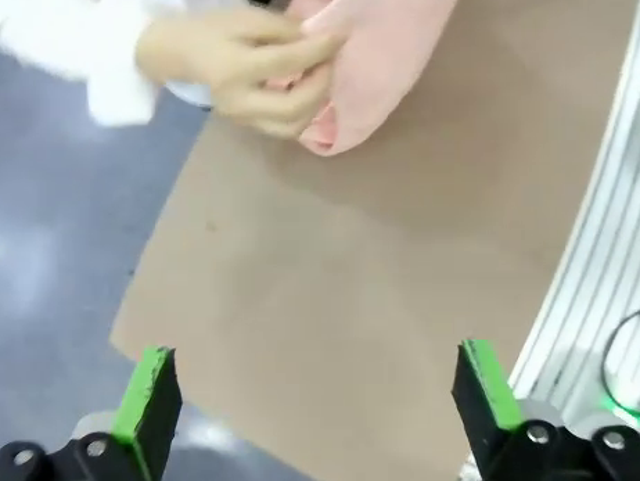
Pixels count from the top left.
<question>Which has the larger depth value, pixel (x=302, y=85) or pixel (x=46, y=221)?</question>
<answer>Pixel (x=46, y=221).</answer>
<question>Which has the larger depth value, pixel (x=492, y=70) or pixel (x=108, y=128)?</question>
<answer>Pixel (x=108, y=128).</answer>
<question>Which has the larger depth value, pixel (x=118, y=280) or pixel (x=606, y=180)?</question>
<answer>Pixel (x=118, y=280).</answer>
